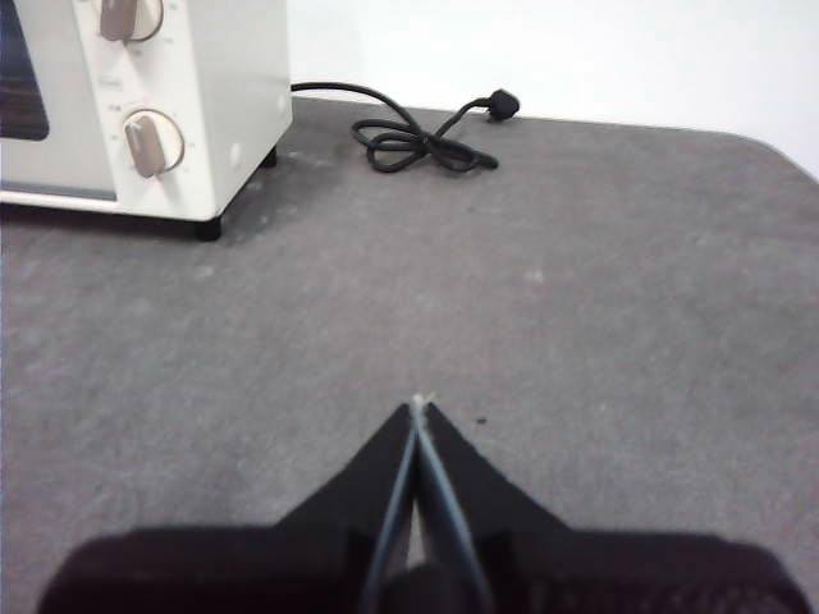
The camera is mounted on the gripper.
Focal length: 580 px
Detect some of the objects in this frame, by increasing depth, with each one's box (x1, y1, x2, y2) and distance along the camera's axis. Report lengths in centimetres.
1. white toaster oven: [0, 0, 292, 233]; 33.5 cm
2. black power cord: [292, 82, 520, 173]; 55.5 cm

